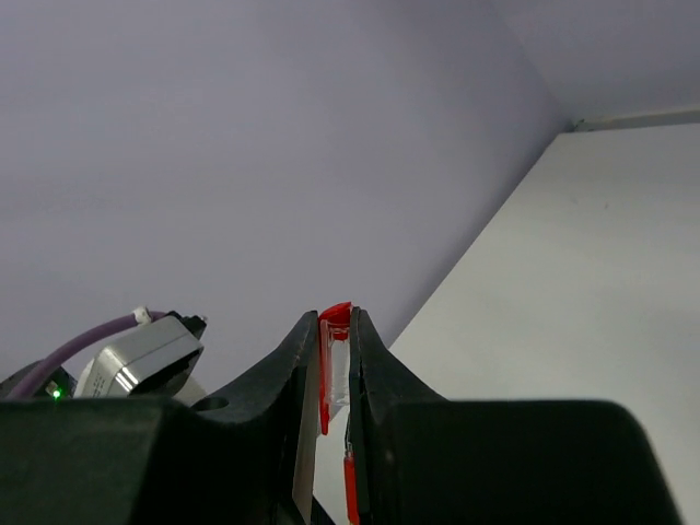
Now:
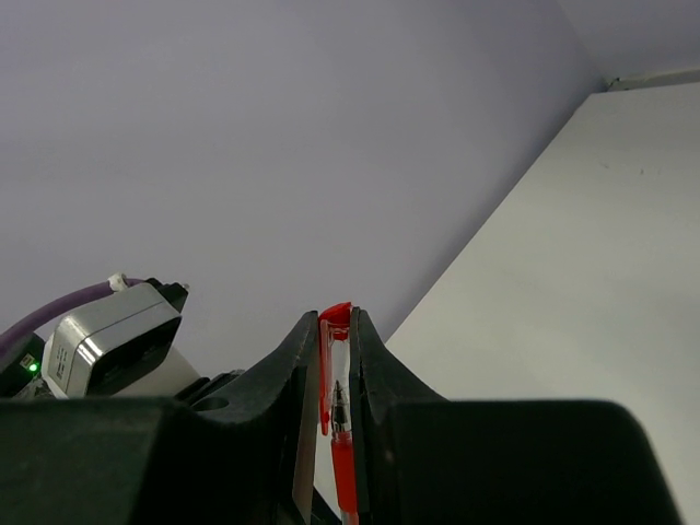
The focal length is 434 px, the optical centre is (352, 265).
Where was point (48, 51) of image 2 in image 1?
[54, 92]
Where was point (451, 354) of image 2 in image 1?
[437, 378]
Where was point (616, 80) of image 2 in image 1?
[581, 121]
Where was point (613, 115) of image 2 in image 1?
[580, 153]
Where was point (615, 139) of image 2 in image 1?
[582, 175]
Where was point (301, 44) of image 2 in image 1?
[293, 87]
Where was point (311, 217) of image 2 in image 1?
[301, 247]
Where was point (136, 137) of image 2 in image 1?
[134, 172]
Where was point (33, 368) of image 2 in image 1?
[56, 394]
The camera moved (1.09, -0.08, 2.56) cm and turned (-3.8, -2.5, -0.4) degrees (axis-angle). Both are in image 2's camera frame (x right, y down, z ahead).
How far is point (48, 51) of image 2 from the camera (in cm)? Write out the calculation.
In image 1: (54, 92)
Lens distortion: small
With the camera's turn undone = (54, 92) rotated by (3.8, 2.5, 0.4) degrees = (74, 61)
Disparity in x = 74 - 48 = 26 px
Pixels from centre = 74 - 352 = -278 px
Depth = (focal length × move right - pixels from centre × move ahead) / disparity = (434 × 1.09 - (-278) × 2.56) / 26 = (473.06 - (-711.68)) / 26 = 1184.74 / 26 = 45.6 cm
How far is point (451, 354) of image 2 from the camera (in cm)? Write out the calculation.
In image 1: (437, 378)
Lens distortion: small
With the camera's turn undone = (437, 378) rotated by (3.8, 2.5, 0.4) degrees = (455, 349)
Disparity in y = 349 - 354 = -5 px, too small to triangulate
Depth ≈ 54.2 cm
